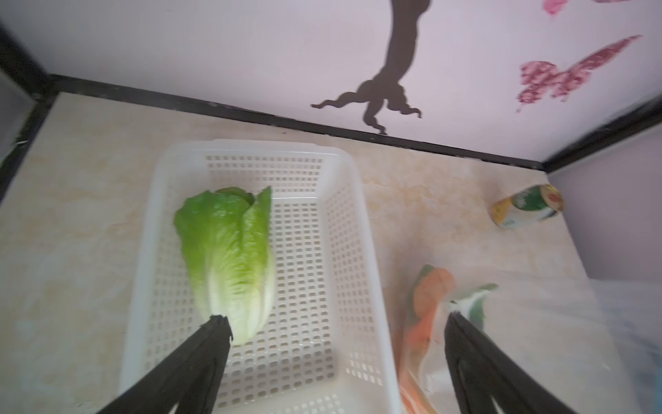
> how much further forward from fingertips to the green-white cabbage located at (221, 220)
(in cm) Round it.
roughly 16 cm
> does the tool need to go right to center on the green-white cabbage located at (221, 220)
no
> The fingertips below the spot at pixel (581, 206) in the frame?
yes
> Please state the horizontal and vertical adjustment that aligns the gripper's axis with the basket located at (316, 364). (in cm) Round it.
3 cm left / 27 cm down
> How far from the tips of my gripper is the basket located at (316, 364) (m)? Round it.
roughly 0.30 m
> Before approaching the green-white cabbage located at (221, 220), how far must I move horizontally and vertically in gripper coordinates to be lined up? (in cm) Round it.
13 cm left / 5 cm down
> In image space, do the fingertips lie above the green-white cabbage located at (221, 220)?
no
